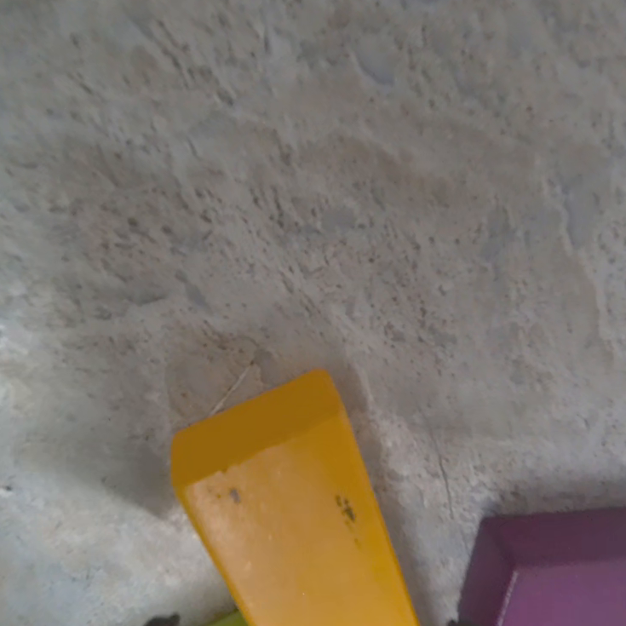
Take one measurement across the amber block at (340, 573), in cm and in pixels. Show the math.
Actual span ≈ 2.7 cm
Endpoints: (244, 617), (393, 550)
Span in the image = sqrt((393 - 244)^2 + (617 - 550)^2) = 163 px
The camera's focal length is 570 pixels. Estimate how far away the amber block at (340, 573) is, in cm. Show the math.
Distance = focal length * actual span / span in the image = 570 * 2.7 / 163 = 9.4 cm
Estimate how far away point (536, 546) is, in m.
0.12
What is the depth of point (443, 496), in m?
0.12
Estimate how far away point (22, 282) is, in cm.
8.4
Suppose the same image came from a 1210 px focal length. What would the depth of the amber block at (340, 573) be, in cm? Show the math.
Distance = focal length * actual span / span in the image = 1210 * 2.7 / 163 = 20.0 cm
